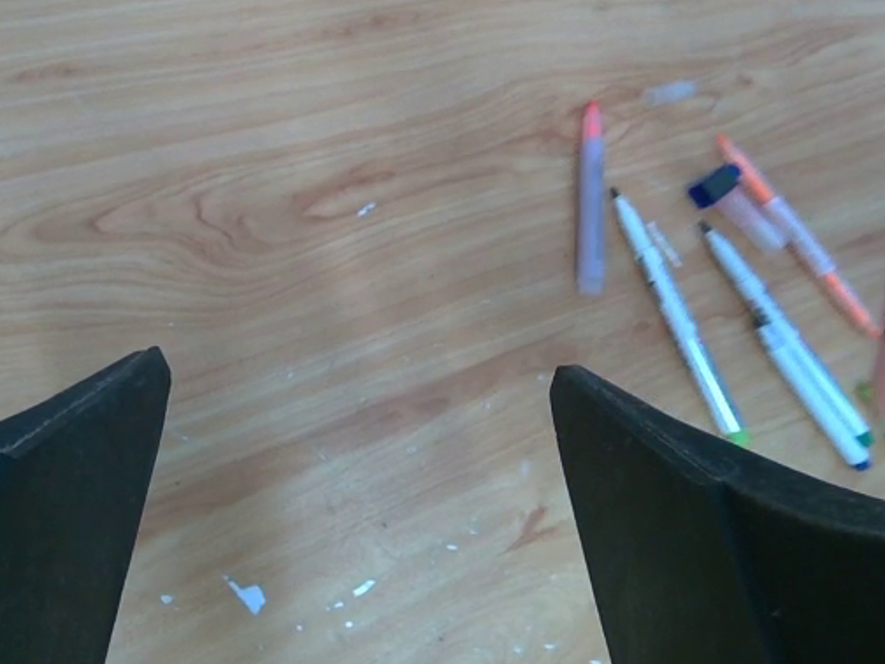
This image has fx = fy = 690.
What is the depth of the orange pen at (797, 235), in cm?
36.8
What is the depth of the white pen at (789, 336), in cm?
33.2
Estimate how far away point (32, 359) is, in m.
0.24
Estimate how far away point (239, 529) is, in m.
0.24
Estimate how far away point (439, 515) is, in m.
0.27
